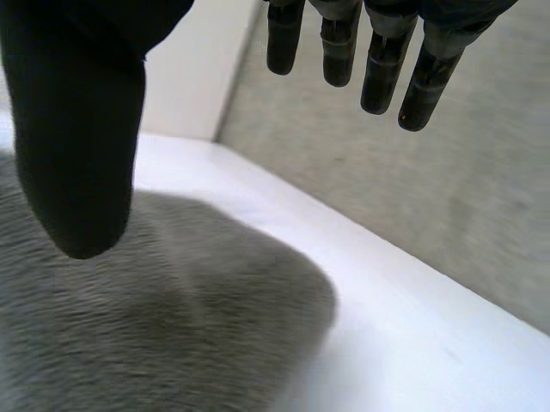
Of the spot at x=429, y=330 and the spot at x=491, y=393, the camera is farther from the spot at x=429, y=330.
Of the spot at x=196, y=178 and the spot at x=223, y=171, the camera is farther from the spot at x=223, y=171.
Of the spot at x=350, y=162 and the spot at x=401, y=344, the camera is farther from the spot at x=350, y=162.
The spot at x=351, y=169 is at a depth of twenty-six inches.
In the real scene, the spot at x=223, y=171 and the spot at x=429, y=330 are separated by eighteen inches, point to point.
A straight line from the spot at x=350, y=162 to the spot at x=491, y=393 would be eighteen inches long.
